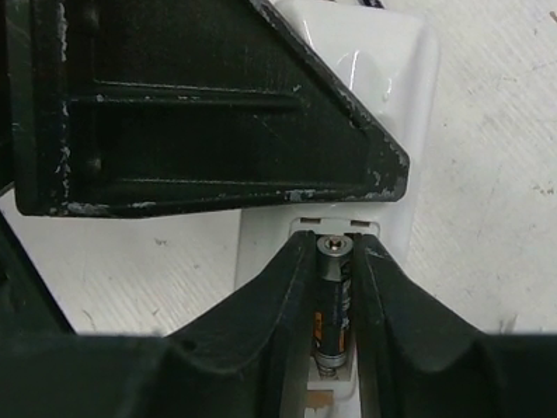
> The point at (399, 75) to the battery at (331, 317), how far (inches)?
Estimated: 2.6 in.
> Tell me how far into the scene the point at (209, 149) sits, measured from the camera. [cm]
Looks like 12.6 cm.
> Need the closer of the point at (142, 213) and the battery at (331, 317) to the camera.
The point at (142, 213), I think.
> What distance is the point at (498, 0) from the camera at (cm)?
33.3 cm or so.
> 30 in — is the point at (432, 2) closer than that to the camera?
Yes
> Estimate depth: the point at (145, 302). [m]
0.324 m or so.
